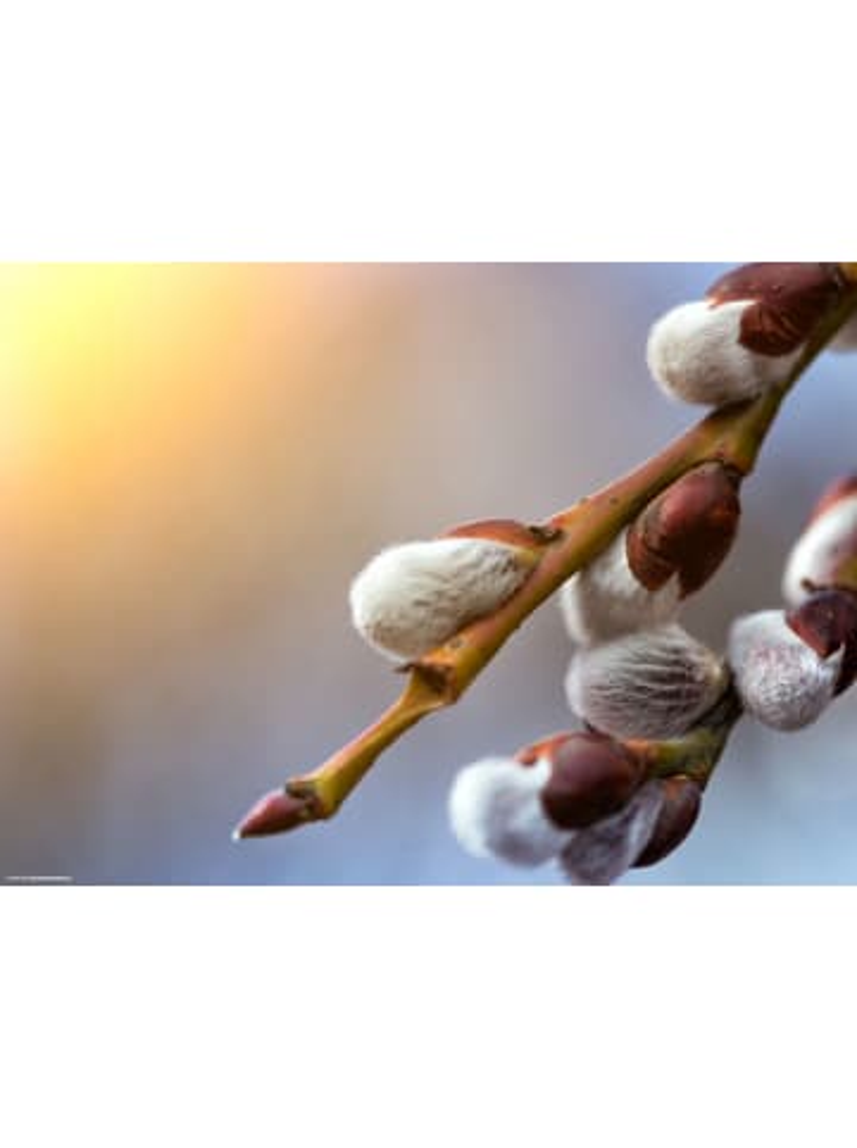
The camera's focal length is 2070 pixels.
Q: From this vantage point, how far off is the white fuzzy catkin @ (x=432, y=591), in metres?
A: 0.165
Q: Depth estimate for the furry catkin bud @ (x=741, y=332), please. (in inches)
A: 6.7
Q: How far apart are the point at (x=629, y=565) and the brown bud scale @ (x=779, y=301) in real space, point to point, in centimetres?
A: 2.6
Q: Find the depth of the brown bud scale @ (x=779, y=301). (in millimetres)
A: 173
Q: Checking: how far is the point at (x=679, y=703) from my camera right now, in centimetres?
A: 16.9
